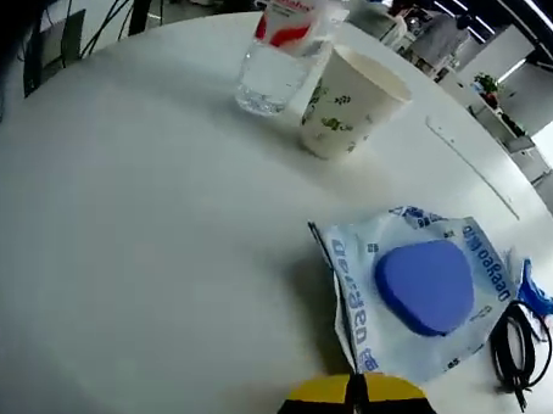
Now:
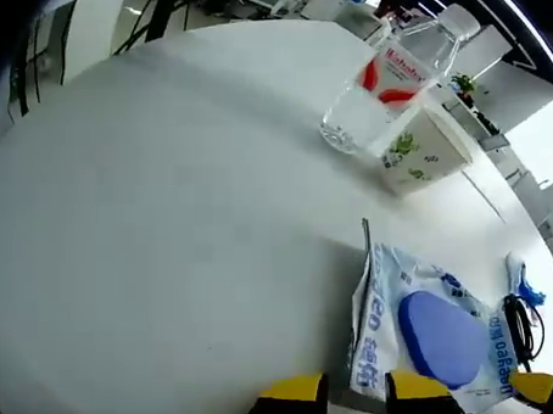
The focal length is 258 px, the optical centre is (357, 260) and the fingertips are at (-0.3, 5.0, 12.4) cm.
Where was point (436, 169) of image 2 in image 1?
[354, 113]
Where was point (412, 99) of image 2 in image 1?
[307, 35]
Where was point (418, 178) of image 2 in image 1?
[335, 129]
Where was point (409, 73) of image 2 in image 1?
[295, 7]
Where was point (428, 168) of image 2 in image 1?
[343, 114]
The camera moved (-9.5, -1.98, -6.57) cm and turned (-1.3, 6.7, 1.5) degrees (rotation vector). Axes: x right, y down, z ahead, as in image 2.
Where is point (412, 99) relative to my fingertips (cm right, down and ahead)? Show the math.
In image 1: (307, 35)
Lens distortion: too large to triangulate
Estimated depth ≈ 17.7 cm
Right of the camera ≈ 4.5 cm
Down from the camera ≈ -13.2 cm
Offset = (right, down, depth) - fingertips = (4.5, -13.2, 17.7) - (-0.3, 5.0, 12.4) = (4.8, -18.2, 5.3) cm
Between the fingers? no
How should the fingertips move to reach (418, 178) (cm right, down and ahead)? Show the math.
In image 1: (335, 129)
Lens distortion: noticeable, but triangulation still works here
With the camera's turn undone = (335, 129) rotated by (1.3, -6.7, -1.5) degrees = (300, 120)
Parallax in x = 300 - 418 = -118 px
Pixels from centre = 300 - 357 = -57 px
Depth = (focal length * move right - pixels from centre * move ahead) / parallax = (258 * (-9.5) - (-57) * (-6.57)) / (-118) = (-2451 - 374.49) / (-118) = -2825.49 / (-118) = 23.9 cm
Right of the camera ≈ 6.0 cm
Down from the camera ≈ -8.1 cm
Offset = (right, down, depth) - fingertips = (6.0, -8.1, 23.9) - (-0.3, 5.0, 12.4) = (6.3, -13.1, 11.5) cm
Between the fingers? no
